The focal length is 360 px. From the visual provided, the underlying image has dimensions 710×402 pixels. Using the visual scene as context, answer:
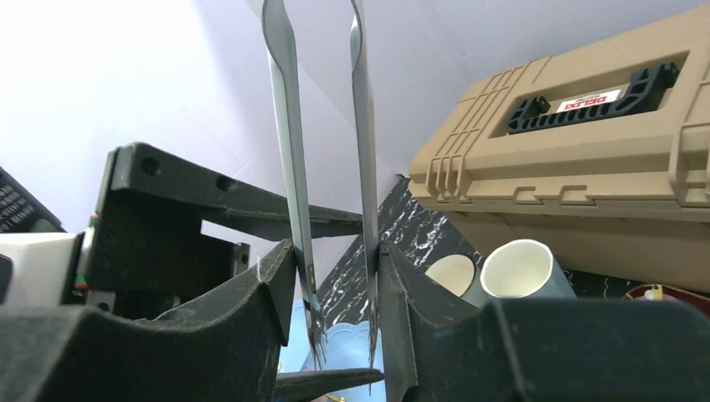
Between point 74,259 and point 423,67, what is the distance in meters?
0.683

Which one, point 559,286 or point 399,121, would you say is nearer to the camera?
point 559,286

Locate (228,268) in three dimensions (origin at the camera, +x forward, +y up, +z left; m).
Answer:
(0.204, -0.036, 0.072)

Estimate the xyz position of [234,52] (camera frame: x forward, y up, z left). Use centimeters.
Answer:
(84.4, 35.6, 28.2)

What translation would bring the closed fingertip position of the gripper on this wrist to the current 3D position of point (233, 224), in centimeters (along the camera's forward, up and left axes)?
(4.0, 0.7, 5.6)

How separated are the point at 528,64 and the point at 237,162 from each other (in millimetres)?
632

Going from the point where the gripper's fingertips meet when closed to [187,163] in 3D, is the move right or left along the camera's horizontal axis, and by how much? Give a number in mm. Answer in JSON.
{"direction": "left", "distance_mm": 69}

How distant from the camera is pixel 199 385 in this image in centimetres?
5.7

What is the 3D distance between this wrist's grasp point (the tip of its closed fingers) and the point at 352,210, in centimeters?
86.3

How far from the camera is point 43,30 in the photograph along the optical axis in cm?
66.5

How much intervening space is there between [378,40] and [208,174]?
2.142ft

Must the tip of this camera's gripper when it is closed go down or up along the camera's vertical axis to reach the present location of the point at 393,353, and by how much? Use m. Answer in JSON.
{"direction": "down", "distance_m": 0.018}

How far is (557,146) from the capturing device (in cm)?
33.1

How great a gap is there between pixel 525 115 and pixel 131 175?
395mm

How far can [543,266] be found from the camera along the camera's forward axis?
0.380 m

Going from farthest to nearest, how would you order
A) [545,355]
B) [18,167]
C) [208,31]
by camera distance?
[208,31]
[18,167]
[545,355]

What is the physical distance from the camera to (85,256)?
5.62 inches

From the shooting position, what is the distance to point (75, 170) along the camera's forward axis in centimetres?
69.1

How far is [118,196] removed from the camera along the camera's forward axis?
15.3 cm

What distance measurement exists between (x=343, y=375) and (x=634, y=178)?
27.7 centimetres

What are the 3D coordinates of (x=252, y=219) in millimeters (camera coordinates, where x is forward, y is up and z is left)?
(181, -8, 51)

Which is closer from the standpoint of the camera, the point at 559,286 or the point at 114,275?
the point at 114,275

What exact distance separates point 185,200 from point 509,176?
33.1 centimetres

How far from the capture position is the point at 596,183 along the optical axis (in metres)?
0.310

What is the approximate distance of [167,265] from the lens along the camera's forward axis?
0.548 feet

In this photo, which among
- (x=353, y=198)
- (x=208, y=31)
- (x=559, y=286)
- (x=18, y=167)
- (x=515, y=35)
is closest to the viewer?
(x=559, y=286)

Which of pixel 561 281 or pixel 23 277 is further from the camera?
pixel 561 281
